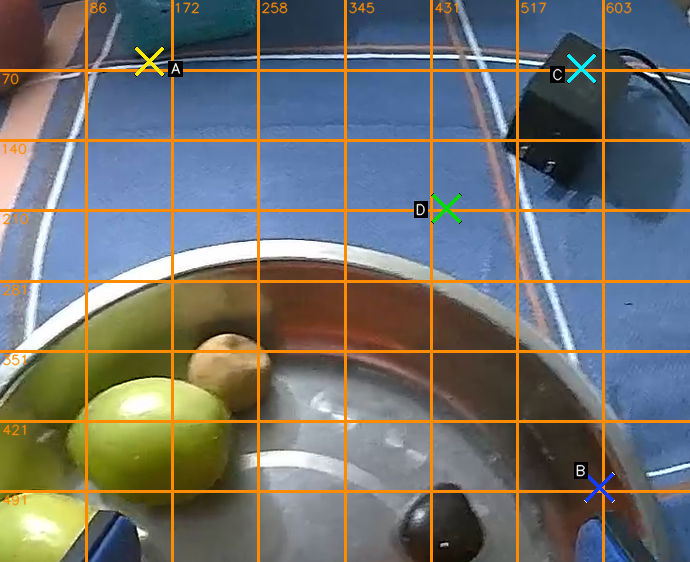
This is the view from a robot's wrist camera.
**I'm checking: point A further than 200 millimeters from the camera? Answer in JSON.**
{"value": true}

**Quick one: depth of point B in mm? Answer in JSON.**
{"value_mm": 161}

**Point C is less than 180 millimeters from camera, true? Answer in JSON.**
{"value": false}

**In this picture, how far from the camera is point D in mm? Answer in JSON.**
{"value_mm": 240}

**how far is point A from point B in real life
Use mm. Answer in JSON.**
{"value_mm": 285}

